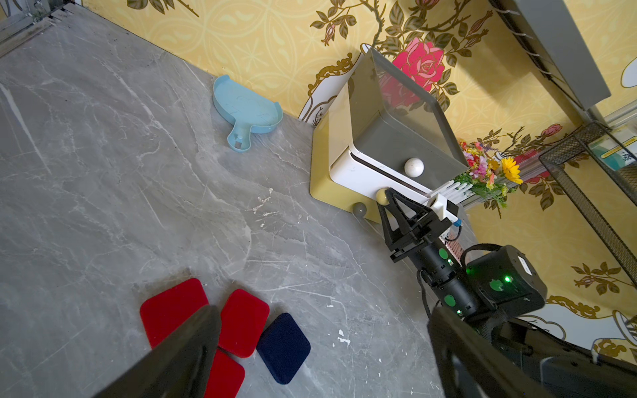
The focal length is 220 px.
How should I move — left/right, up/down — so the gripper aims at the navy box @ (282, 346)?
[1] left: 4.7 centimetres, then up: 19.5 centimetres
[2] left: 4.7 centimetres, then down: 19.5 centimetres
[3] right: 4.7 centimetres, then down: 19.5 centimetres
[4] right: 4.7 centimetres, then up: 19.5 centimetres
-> [2]
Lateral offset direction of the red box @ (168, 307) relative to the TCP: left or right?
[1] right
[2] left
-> [2]
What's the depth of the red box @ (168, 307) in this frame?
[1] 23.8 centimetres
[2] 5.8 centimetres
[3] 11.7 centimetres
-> [1]
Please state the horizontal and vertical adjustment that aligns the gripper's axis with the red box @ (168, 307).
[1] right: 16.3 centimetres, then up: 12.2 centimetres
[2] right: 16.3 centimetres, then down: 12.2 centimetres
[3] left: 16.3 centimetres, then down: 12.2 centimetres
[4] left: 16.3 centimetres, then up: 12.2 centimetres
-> [3]
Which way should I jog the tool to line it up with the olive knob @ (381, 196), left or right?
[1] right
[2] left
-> [1]
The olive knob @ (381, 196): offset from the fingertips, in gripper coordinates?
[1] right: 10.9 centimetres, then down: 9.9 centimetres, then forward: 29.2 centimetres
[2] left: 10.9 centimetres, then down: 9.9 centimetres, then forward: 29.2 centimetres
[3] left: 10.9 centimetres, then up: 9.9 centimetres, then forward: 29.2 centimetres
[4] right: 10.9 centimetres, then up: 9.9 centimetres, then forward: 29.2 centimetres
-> [1]
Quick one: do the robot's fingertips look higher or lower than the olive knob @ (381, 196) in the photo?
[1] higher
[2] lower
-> [2]
